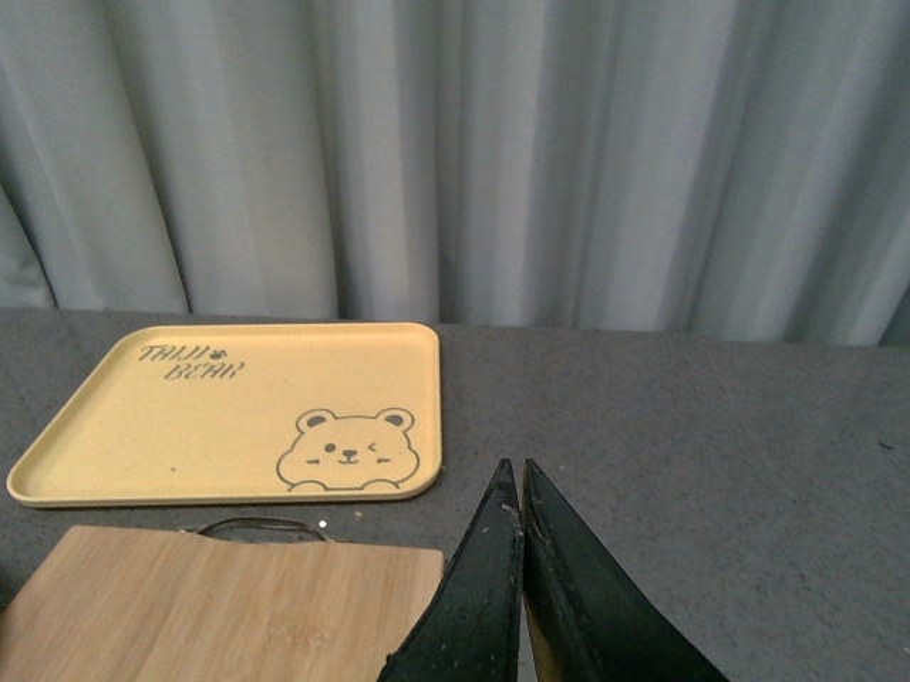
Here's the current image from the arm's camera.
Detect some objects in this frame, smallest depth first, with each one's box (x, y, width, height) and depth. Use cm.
wooden cutting board: [0, 526, 444, 156]; 31.6 cm
yellow tray: [7, 323, 434, 184]; 48.2 cm
gray curtain: [0, 0, 910, 344]; 53.5 cm

